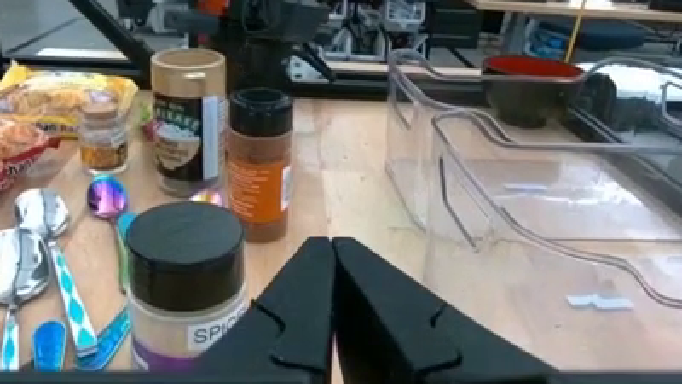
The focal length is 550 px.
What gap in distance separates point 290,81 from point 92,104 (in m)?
0.274

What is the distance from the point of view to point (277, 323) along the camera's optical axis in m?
0.069

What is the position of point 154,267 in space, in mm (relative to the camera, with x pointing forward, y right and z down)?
(189, -66, 27)

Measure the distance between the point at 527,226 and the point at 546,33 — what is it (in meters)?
2.909

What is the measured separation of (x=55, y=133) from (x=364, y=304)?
1.729ft

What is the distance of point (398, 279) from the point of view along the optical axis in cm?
8.6

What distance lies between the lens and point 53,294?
1.064ft

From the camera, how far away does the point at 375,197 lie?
0.487 m

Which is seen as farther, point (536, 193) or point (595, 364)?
point (536, 193)

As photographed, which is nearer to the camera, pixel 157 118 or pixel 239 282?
pixel 239 282

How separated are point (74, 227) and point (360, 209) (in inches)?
8.96

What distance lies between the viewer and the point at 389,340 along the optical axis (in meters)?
0.069

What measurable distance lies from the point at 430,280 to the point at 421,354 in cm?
33.0

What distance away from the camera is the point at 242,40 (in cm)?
53.8

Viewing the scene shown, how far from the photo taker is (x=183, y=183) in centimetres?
44.2

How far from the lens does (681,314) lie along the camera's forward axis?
385 mm

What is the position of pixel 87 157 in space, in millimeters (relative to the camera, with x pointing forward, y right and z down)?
(466, -226, -30)

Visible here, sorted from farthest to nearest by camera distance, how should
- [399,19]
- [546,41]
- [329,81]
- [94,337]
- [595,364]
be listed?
[546,41], [399,19], [329,81], [595,364], [94,337]

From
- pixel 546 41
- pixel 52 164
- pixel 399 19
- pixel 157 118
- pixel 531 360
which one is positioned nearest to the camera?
pixel 531 360

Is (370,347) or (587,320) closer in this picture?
(370,347)

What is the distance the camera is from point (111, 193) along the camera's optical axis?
16.29 inches

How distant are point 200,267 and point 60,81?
44.6cm

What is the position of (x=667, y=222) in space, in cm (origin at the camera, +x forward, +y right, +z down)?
(49.6, 27.2, 2.5)
